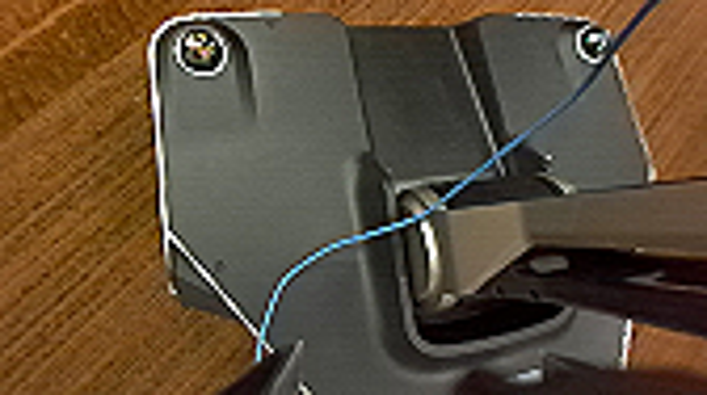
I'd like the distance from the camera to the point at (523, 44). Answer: 20.9 inches
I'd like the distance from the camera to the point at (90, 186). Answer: 24.8 inches
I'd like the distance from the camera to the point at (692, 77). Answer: 38.7 inches
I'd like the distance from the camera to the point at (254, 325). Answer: 14.6 inches
